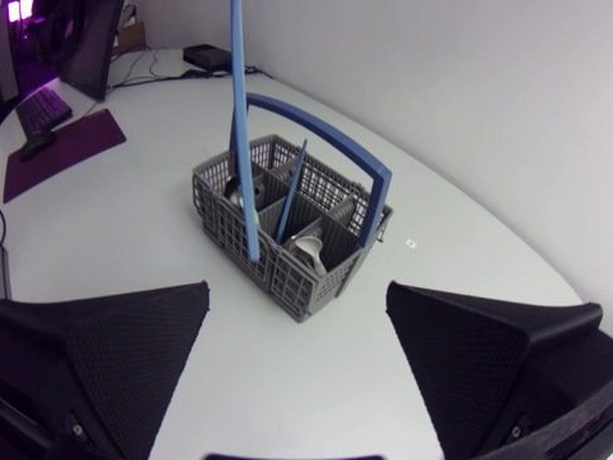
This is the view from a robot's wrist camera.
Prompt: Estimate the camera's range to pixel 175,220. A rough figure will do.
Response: 435 millimetres

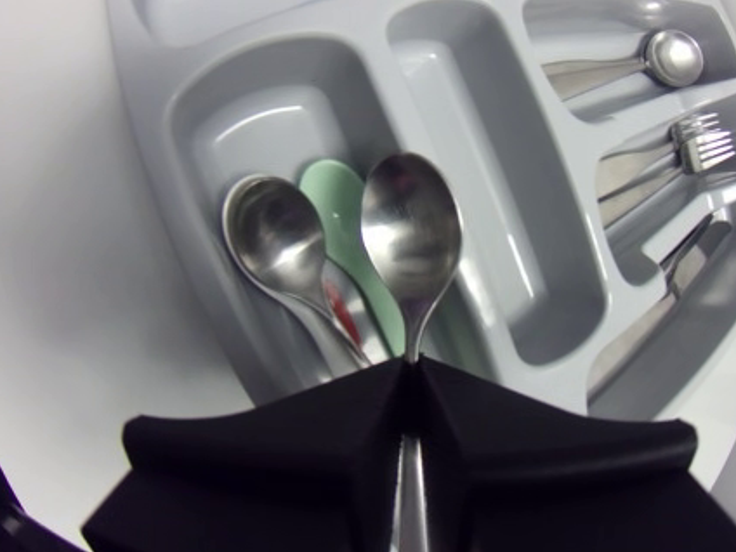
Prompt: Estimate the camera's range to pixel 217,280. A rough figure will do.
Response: 99 millimetres

